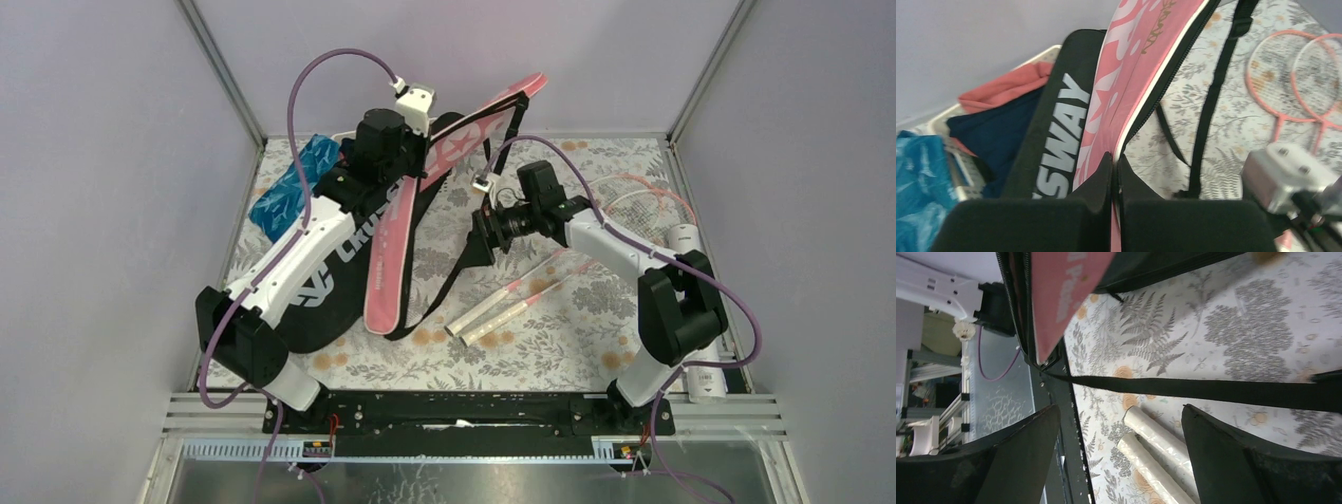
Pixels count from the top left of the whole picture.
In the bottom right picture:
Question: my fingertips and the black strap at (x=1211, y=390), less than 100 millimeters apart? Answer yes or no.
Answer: No

